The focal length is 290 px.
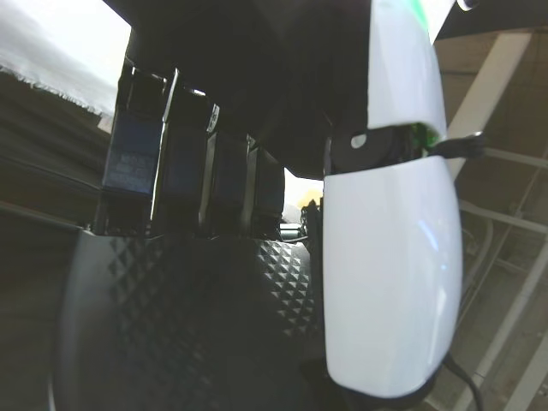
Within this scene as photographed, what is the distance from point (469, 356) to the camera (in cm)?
210.8

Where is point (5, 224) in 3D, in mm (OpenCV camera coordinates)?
(-458, -2, 454)

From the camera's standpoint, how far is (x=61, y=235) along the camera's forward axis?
0.54 meters

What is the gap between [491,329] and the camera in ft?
6.79

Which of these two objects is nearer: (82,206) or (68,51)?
(68,51)

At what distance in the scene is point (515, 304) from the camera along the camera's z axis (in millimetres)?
1916

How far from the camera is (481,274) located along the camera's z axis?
7.019 ft

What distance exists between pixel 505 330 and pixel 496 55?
1.95m

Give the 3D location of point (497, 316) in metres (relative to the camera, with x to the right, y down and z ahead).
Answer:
(1.583, 0.669, 2.063)

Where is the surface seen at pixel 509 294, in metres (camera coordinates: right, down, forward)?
(1.654, 0.499, 2.039)

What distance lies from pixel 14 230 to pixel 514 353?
110.42 inches

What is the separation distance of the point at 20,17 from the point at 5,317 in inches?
15.51

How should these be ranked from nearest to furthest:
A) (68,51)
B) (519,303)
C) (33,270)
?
(68,51)
(33,270)
(519,303)

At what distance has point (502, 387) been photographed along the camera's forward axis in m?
2.01

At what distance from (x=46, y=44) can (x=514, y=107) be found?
2712mm

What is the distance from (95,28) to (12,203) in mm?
349

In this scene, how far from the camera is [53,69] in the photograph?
33.6 centimetres

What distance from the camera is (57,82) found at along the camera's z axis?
346mm

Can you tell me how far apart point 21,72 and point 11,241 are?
0.28 m

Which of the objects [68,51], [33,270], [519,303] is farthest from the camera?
[519,303]

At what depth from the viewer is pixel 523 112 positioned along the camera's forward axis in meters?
2.01

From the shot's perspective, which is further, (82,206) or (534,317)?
(534,317)

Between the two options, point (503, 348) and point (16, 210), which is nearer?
point (16, 210)
